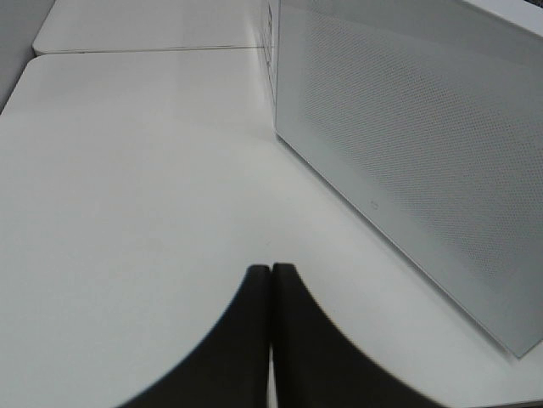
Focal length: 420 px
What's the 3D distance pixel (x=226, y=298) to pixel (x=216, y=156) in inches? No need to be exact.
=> 7 inches
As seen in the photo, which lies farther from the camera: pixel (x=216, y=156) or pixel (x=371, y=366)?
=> Pixel (x=216, y=156)
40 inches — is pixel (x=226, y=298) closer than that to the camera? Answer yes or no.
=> Yes
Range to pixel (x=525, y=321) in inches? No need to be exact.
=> 13 inches
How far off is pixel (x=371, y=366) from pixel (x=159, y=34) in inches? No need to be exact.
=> 29 inches
